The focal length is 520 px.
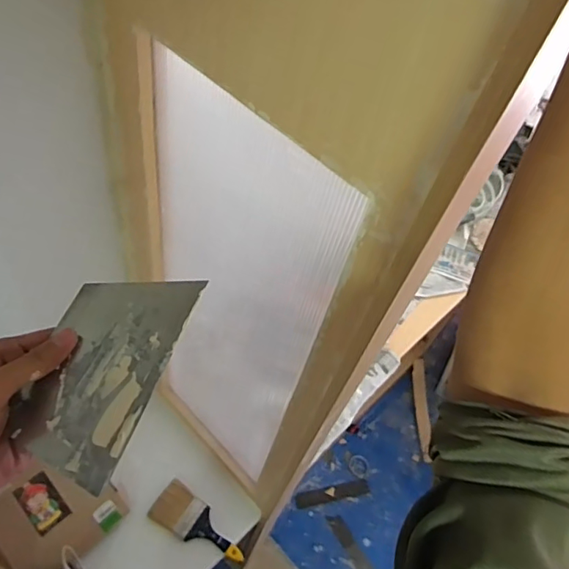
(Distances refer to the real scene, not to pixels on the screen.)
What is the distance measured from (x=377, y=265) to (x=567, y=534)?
1.048ft

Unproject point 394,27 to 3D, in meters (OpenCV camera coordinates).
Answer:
(0.083, -0.196, 0.401)

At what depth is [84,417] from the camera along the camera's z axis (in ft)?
1.021

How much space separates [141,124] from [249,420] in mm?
713

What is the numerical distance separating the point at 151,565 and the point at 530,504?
1.237 m

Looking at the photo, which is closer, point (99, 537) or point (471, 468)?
point (471, 468)

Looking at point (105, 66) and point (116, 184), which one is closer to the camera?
point (105, 66)

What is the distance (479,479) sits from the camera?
0.280 m

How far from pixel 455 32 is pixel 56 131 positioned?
71.7cm

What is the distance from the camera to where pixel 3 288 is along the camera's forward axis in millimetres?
927

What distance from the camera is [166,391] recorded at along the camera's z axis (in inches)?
55.74

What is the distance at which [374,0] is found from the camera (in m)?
0.402

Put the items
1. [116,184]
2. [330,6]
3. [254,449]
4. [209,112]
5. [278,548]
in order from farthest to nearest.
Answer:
[278,548] > [254,449] > [116,184] > [209,112] > [330,6]

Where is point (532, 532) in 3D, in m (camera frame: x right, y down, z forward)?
(0.114, 0.114, 0.246)

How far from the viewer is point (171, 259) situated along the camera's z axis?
3.161 feet

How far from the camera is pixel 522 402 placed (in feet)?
0.978

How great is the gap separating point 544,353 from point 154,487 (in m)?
1.306

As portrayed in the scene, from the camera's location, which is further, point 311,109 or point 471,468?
point 311,109

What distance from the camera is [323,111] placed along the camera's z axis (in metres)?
0.491

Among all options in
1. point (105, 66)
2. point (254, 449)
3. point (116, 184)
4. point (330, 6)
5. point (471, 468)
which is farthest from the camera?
point (254, 449)

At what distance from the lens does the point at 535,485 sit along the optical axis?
264mm

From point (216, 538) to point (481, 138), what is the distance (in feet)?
4.054

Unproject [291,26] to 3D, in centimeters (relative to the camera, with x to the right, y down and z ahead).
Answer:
(0.6, -23.0, 46.6)
